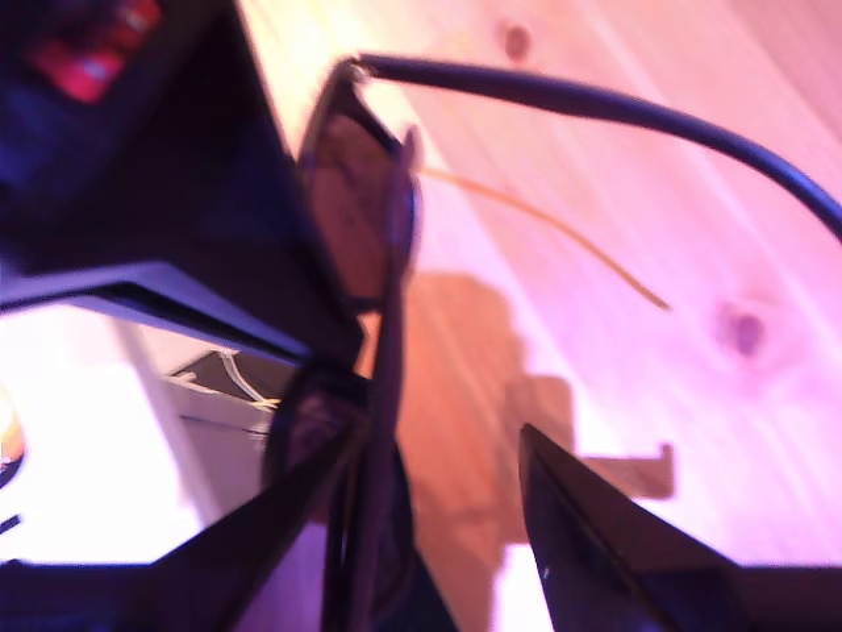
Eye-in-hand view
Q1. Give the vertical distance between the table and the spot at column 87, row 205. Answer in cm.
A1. 16.8 centimeters

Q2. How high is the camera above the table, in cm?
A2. 23.9 centimeters

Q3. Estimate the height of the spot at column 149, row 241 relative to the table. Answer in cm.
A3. 15.7 centimeters

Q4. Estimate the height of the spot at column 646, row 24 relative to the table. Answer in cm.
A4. 0.0 centimeters

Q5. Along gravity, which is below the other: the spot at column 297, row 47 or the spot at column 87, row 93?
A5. the spot at column 297, row 47

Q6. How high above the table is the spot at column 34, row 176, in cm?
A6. 17.9 centimeters

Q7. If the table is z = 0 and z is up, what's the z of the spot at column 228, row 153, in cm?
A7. 14.7 centimeters

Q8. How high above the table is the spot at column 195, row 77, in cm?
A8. 15.6 centimeters

